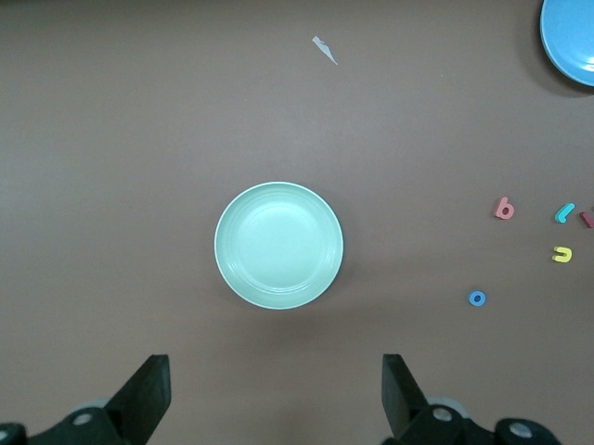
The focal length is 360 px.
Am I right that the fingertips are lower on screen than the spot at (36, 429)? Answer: no
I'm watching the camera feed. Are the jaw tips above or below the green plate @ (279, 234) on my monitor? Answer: below
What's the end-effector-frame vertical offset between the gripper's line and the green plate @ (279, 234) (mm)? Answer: up by 15 mm
